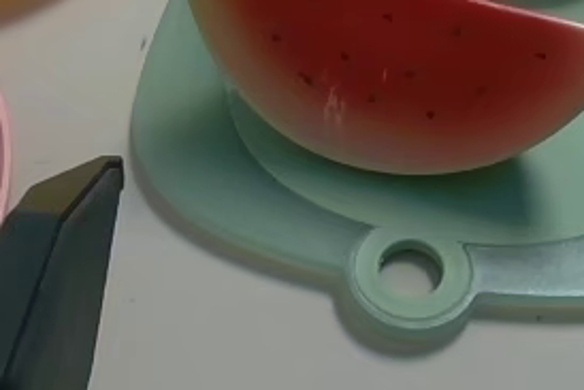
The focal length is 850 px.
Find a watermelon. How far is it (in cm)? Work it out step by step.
Position in the image: (386, 73)
Endpoints: (199, 26), (569, 121)
Span in pixels = √((569 − 199)² + (121 − 26)²) = 382 px
Actual span ≈ 10.2 cm
Depth = focal length × actual span ÷ span in pixels = 850 × 10.2 ÷ 382 = 22.7 cm
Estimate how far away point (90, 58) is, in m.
0.29
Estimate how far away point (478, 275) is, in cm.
22.4
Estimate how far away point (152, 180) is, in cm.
25.5
